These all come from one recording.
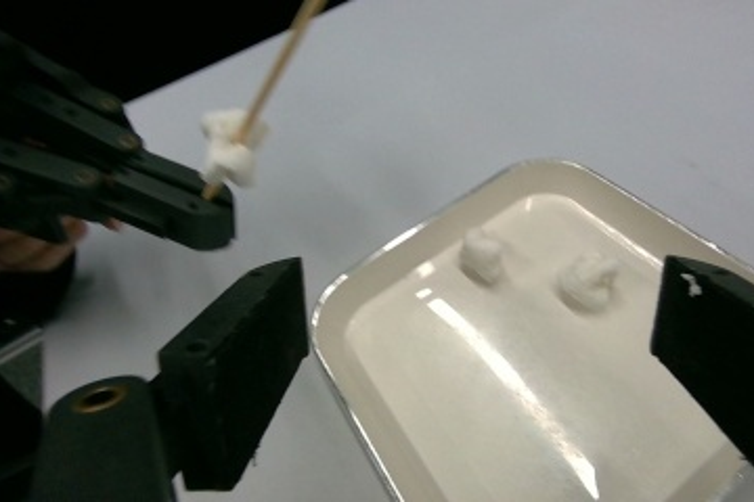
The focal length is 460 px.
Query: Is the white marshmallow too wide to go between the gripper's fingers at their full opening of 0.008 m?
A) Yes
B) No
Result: A
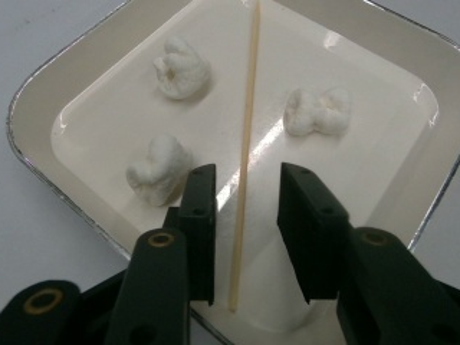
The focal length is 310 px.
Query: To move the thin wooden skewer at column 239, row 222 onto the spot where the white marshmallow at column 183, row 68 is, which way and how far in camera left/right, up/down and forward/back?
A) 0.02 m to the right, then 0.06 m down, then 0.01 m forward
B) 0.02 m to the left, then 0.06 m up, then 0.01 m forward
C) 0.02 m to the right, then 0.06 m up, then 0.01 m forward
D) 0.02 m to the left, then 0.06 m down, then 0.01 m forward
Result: B
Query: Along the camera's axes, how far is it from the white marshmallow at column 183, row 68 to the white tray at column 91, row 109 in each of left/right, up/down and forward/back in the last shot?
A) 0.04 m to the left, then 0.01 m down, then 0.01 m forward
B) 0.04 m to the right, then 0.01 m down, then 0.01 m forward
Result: A
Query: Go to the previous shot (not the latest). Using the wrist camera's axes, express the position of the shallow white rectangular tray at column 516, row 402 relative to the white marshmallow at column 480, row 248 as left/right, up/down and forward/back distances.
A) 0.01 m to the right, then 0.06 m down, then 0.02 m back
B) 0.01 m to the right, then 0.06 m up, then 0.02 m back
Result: A
